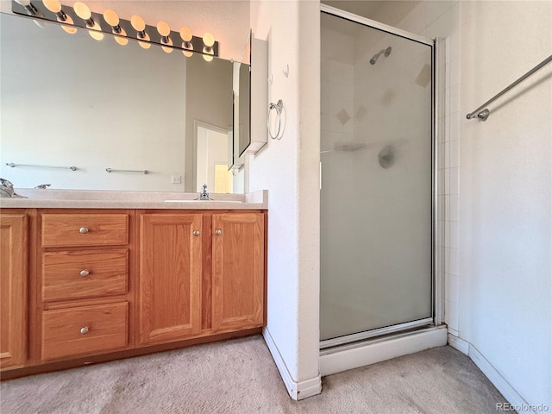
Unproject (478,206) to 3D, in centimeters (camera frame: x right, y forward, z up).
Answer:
(105, 115, 0)

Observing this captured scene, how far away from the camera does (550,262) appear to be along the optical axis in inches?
32.0

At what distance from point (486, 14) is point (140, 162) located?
2.17 metres

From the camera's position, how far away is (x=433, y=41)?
53.7 inches

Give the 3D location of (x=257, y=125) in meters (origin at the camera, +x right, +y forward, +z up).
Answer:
(-0.11, 1.35, 0.50)

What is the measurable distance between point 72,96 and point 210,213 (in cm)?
126

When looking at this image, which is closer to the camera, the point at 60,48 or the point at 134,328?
the point at 134,328

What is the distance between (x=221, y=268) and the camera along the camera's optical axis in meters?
1.29

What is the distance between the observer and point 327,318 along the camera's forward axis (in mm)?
1153

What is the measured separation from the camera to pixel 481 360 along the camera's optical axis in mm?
1095

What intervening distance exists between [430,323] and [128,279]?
5.70ft

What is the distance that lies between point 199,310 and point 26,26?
2.14 meters

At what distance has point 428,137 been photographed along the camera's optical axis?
1375 millimetres

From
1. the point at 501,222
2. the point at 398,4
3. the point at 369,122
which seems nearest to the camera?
the point at 501,222

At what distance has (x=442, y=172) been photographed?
135 centimetres

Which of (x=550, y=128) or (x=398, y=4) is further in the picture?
(x=398, y=4)

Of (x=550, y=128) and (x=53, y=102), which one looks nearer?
(x=550, y=128)

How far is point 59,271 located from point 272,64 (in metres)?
1.54

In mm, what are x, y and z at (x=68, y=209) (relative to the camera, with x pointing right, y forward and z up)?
(-996, 1065, -10)

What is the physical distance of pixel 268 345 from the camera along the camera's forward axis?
128cm

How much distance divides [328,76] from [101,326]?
174 centimetres

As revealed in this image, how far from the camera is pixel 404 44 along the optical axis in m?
1.32

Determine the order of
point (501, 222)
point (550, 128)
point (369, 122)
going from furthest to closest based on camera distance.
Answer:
point (369, 122)
point (501, 222)
point (550, 128)
